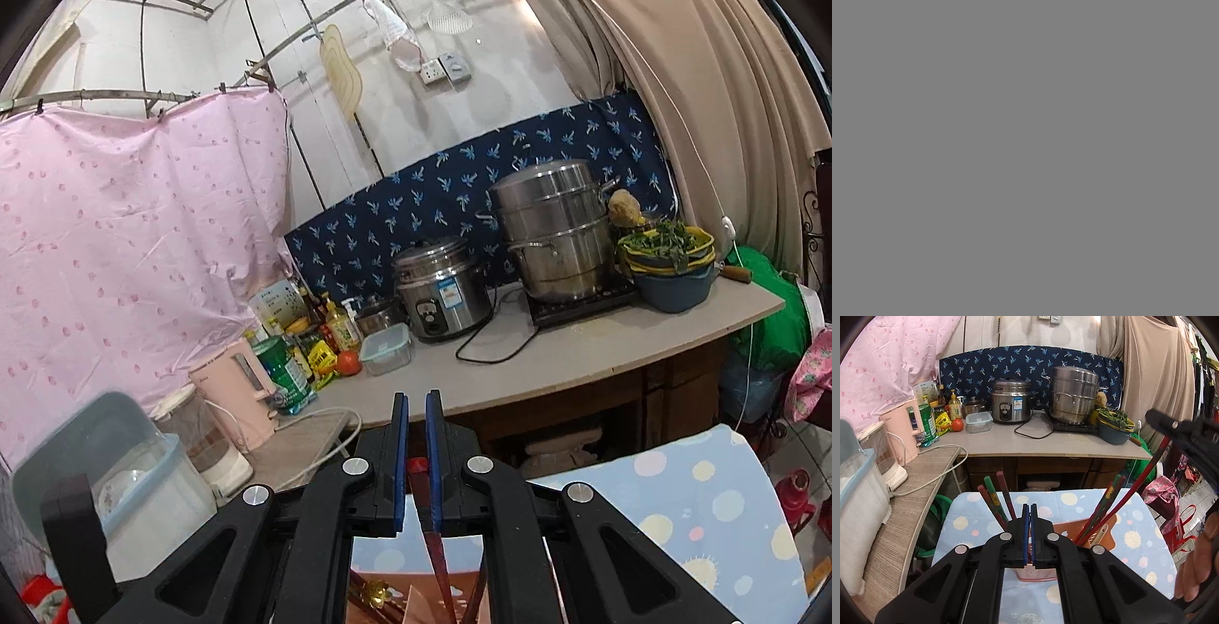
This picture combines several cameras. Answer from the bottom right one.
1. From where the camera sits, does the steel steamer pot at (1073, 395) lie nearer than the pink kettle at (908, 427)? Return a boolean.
False
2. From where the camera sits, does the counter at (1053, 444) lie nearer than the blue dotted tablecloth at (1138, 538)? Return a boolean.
False
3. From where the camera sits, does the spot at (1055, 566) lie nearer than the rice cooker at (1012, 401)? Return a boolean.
True
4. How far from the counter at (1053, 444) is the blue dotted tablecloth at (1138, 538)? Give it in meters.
0.530 meters or so.
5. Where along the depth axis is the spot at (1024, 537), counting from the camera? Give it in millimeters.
The depth is 81 millimeters.
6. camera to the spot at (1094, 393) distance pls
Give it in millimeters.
Close to 668 millimeters.
